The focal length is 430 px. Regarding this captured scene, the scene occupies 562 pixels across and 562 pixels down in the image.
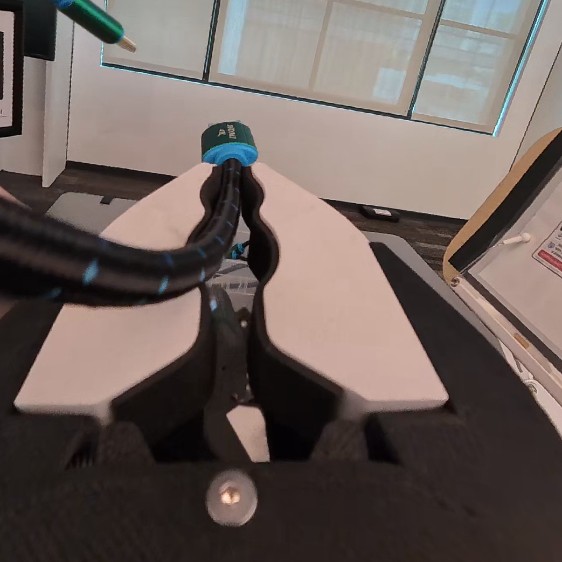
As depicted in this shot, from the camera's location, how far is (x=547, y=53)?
3066mm

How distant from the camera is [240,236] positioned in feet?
2.081

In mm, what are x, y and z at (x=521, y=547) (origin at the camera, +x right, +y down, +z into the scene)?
(25, 27, 56)

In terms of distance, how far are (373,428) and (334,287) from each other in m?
0.027

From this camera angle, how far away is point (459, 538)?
0.055 m

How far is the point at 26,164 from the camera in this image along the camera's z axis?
2.594 meters

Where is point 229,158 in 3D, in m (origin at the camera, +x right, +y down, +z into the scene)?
(-0.017, -0.042, 0.138)

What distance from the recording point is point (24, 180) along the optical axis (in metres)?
2.571

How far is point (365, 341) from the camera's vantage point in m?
0.079

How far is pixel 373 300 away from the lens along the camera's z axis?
0.280 feet

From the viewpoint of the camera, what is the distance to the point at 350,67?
2.940m

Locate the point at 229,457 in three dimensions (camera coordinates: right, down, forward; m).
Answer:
(-0.045, 0.135, 0.383)

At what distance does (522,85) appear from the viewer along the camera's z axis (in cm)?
316.6
